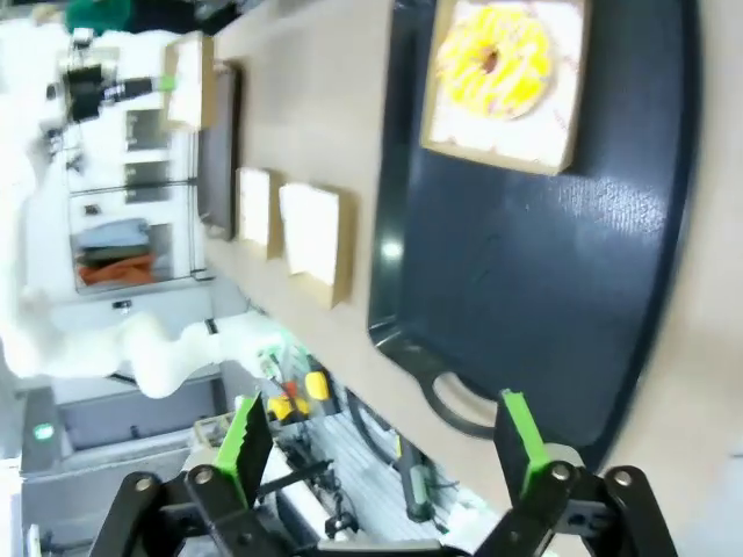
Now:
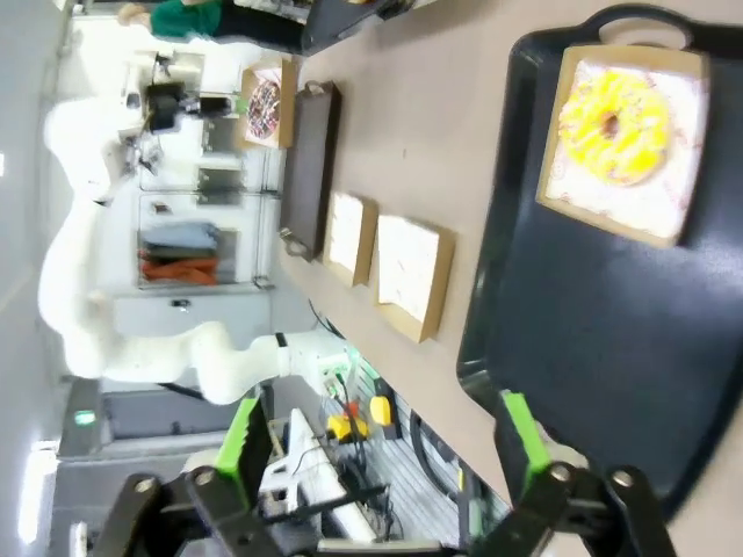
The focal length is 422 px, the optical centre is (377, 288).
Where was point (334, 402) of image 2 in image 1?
[272, 383]
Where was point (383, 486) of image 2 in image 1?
[327, 462]
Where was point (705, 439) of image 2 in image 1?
[629, 377]
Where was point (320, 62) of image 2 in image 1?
[224, 39]
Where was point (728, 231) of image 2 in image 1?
[627, 153]
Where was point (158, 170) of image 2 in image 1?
[85, 169]
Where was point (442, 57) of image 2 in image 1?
[334, 19]
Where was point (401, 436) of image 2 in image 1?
[339, 411]
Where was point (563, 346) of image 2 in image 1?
[468, 293]
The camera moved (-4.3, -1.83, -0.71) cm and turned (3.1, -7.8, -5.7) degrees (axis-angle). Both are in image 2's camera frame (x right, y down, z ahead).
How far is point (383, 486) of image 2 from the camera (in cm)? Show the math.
In image 1: (327, 462)
Lens distortion: too large to triangulate
Estimated depth ≈ 80.7 cm
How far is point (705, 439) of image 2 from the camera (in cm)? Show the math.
In image 1: (629, 377)
Lens distortion: too large to triangulate
Estimated depth ≈ 22.8 cm
